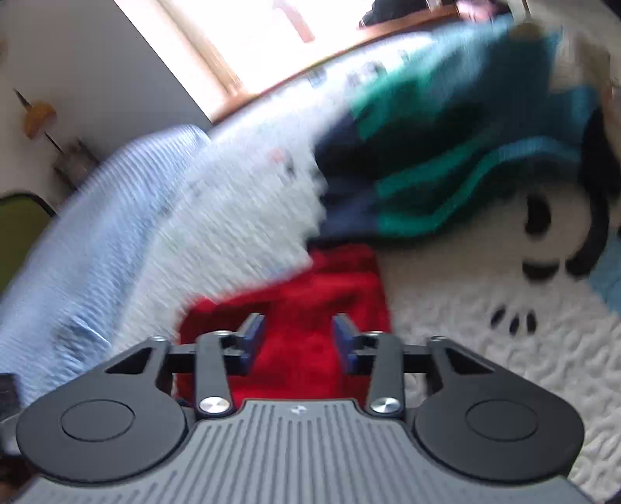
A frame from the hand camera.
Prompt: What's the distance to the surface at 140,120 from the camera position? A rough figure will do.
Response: About 1.4 m

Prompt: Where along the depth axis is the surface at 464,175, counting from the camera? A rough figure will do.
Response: About 0.2 m

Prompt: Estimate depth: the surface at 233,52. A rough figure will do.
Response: About 1.8 m

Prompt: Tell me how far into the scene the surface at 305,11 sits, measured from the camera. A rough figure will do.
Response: About 1.7 m

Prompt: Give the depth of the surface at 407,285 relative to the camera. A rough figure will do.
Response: About 0.2 m

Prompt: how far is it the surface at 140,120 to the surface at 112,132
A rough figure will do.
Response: About 0.2 m

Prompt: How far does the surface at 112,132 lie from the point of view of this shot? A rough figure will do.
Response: About 1.4 m

